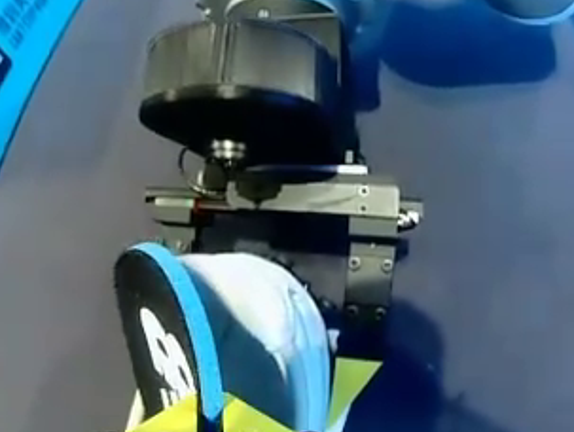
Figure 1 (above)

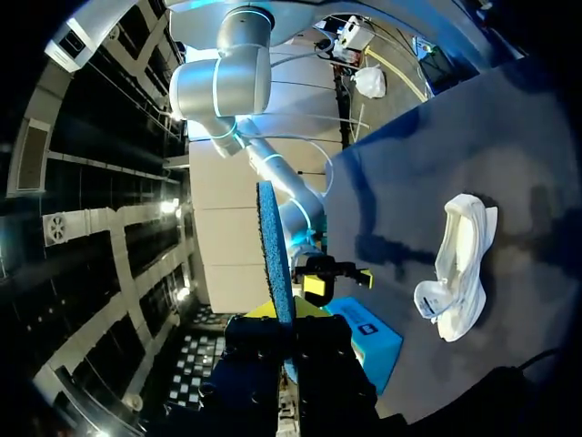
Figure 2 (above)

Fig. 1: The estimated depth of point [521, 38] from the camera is 0.288 m.
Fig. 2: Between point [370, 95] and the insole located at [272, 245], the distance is 1.995 m.
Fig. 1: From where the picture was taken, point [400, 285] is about 0.224 m away.
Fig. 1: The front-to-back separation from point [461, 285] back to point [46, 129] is 0.122 m.
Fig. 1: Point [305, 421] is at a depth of 0.122 m.
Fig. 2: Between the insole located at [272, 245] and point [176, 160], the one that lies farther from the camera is point [176, 160].
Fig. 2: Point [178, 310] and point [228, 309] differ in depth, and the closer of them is point [228, 309].
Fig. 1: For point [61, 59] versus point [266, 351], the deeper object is point [61, 59].
